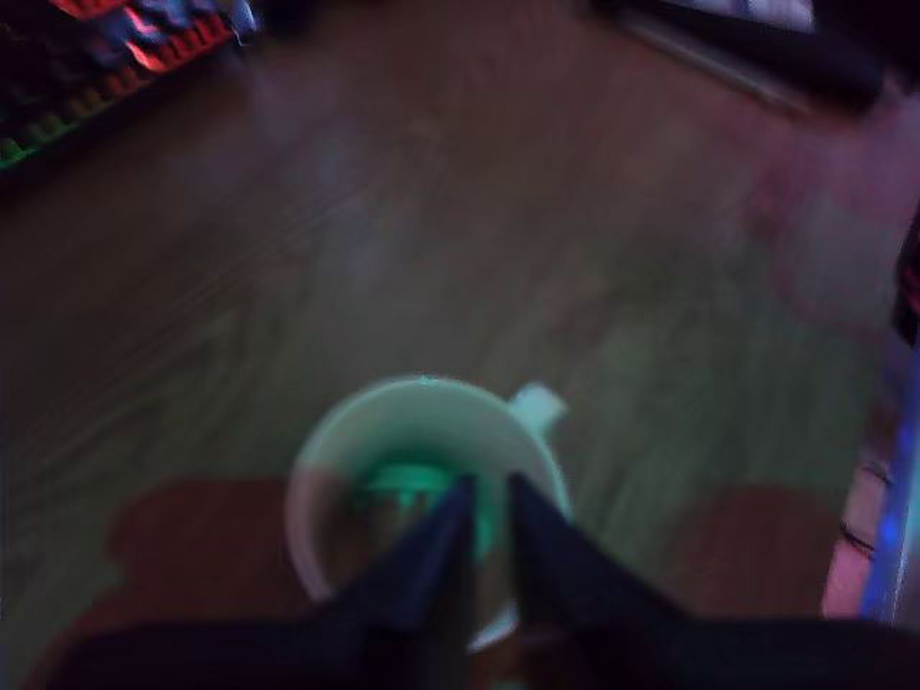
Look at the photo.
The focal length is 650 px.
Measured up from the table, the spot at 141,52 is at 3.0 cm.
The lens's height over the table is 26.5 cm.
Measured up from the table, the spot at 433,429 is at 5.6 cm.
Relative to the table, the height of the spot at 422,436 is 5.1 cm.
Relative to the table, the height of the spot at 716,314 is 0.0 cm.
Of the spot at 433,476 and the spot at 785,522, the spot at 785,522 is lower.
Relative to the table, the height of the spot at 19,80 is 3.8 cm.
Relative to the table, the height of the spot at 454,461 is 4.1 cm.
